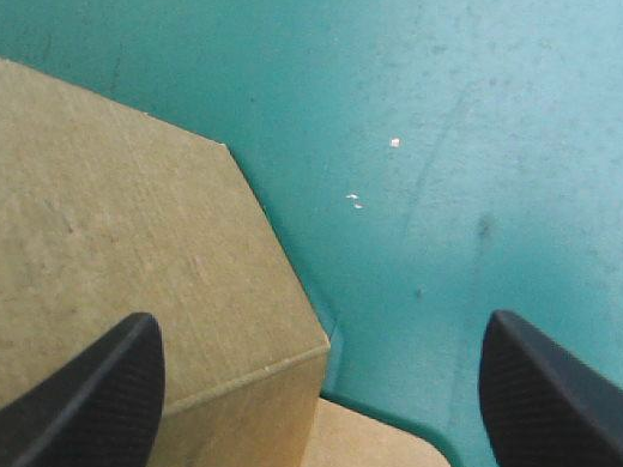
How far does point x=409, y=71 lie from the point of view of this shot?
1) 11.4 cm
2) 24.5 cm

2

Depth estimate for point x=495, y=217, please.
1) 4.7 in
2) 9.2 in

2

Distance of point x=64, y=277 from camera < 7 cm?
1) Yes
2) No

2

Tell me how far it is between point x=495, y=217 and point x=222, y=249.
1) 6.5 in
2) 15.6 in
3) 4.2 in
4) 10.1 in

3

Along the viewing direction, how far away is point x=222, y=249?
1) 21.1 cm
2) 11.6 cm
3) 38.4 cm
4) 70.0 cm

1

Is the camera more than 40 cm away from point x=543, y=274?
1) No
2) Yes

1

